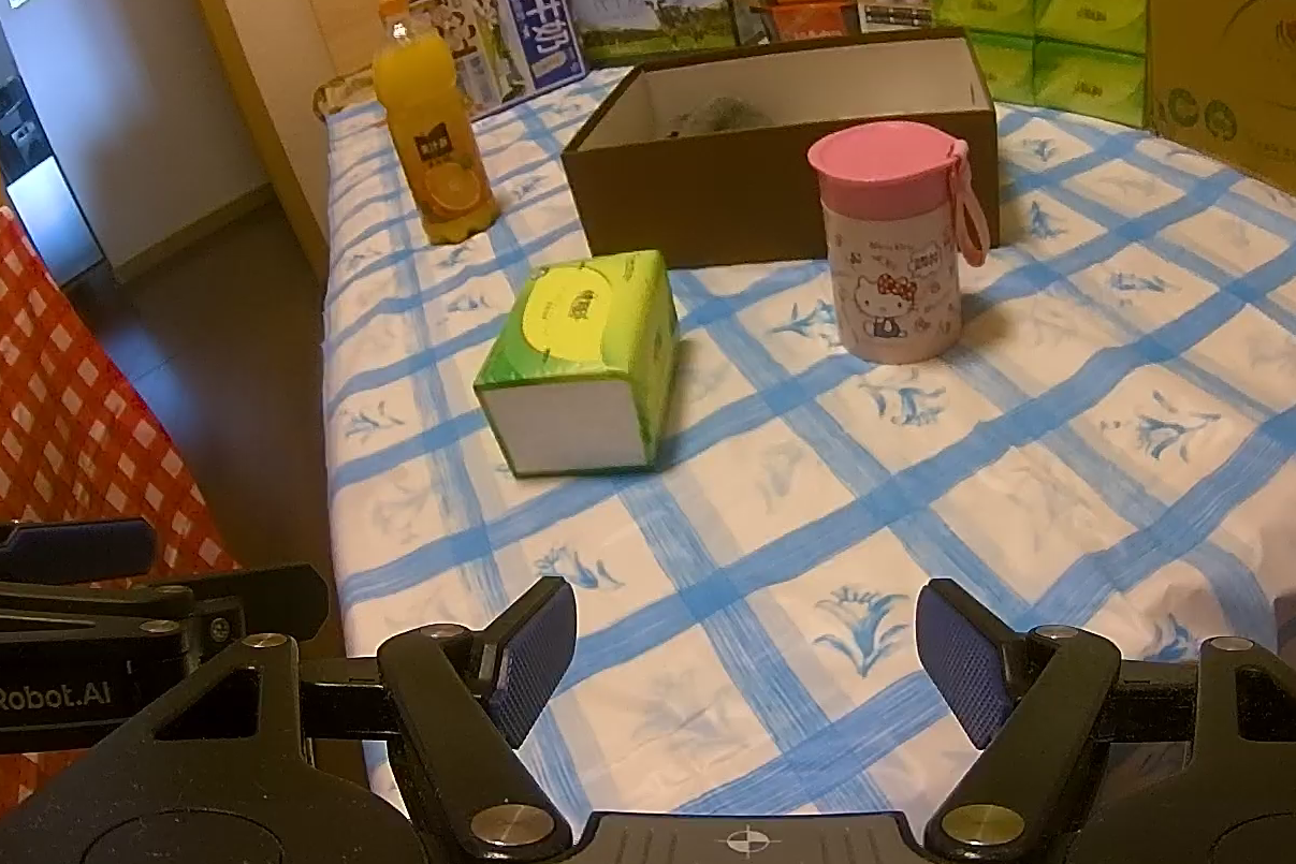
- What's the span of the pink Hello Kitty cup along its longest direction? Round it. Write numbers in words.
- Sixteen centimetres.
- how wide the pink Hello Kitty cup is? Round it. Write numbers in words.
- Ten centimetres.
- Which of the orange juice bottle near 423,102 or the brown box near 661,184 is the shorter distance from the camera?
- The brown box.
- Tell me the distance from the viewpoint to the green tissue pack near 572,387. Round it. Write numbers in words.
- Forty-five centimetres.
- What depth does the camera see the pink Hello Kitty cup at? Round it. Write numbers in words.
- Forty-six centimetres.
